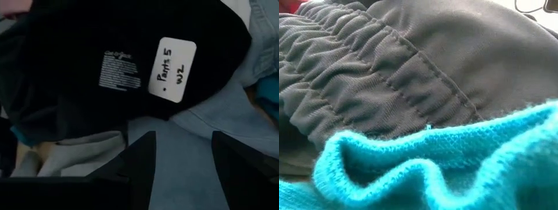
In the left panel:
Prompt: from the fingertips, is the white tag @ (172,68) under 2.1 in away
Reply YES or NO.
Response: NO

